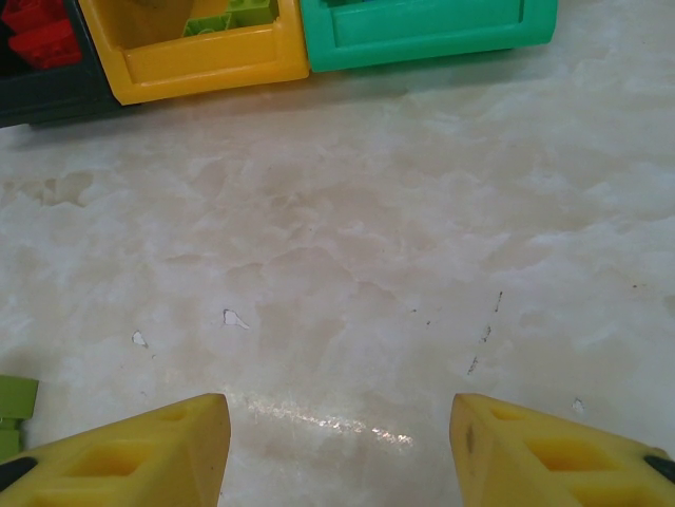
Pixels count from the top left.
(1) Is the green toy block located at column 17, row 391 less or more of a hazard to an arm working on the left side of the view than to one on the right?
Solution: more
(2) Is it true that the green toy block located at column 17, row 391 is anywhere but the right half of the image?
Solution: yes
